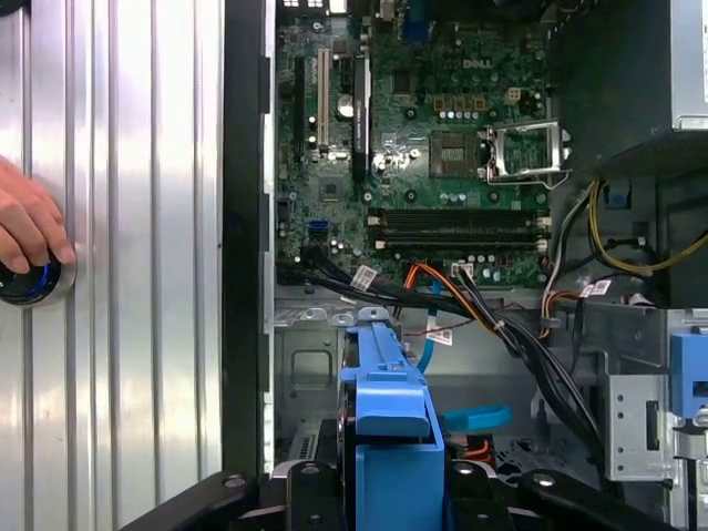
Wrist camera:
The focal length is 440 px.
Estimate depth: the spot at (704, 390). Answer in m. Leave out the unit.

0.242

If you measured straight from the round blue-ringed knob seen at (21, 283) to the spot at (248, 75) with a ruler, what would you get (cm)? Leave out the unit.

28.0

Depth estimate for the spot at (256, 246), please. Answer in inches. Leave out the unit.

9.2

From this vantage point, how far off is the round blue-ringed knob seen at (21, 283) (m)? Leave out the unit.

0.361

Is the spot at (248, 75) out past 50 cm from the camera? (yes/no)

No

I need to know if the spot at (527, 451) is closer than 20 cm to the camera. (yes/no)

No

